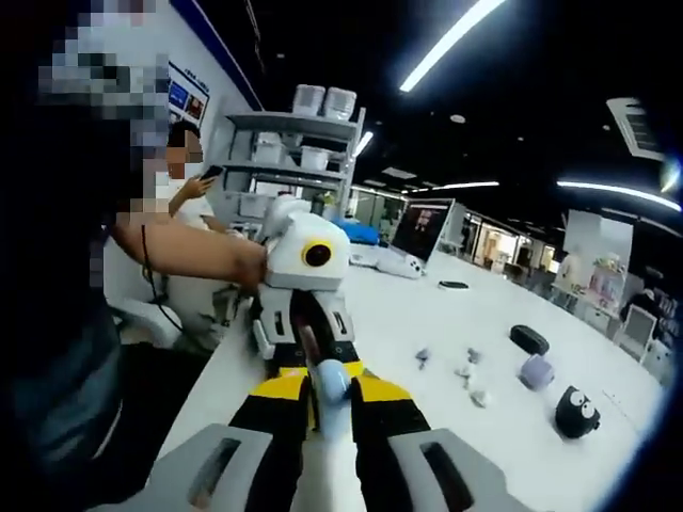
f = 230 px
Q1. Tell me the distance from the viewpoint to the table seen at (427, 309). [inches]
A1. 15.4 in.

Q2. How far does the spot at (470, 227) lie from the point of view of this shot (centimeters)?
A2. The spot at (470, 227) sits about 518.8 cm away.

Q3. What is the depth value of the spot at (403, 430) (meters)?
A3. Looks like 0.060 m.

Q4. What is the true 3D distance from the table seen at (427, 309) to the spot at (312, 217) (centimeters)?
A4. I get 29.7 cm.

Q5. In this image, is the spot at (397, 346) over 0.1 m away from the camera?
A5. Yes.

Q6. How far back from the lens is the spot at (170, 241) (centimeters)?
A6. That's 25.5 cm.

